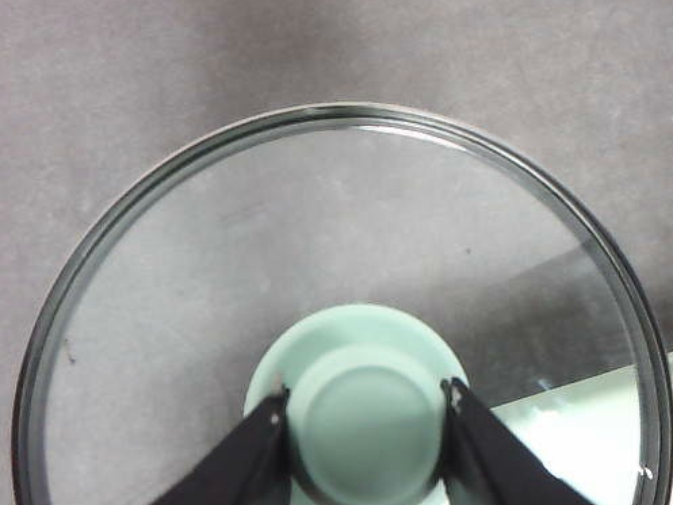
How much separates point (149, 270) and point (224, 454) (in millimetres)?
270

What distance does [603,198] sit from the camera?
36.8cm

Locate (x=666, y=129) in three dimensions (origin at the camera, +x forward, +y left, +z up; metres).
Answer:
(0.377, -0.206, 0.077)

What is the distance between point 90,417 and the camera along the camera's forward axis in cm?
33.5

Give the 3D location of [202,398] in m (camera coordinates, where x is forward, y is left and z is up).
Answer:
(0.340, 0.073, -0.080)

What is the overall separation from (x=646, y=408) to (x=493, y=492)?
8.5 cm

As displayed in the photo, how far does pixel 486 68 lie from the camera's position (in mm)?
384

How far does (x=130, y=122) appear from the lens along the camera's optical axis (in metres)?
0.373

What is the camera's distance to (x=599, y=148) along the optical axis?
0.374 meters

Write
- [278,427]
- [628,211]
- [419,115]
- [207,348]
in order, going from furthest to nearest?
[628,211], [207,348], [419,115], [278,427]

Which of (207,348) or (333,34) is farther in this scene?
(333,34)

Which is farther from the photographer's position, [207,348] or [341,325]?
[207,348]

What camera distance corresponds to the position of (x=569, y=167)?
37.1 cm

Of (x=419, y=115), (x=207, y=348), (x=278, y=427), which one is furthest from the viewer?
(x=207, y=348)

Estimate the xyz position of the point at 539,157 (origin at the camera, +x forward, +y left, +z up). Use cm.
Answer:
(37.2, -12.5, 5.8)

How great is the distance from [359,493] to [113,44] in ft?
1.165

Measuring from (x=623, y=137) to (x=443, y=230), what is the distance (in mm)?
131

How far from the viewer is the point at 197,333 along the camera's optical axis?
1.124ft

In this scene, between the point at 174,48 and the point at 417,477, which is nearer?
the point at 417,477

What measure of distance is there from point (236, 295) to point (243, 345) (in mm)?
28

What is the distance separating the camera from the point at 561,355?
347mm

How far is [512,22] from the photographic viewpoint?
0.390m
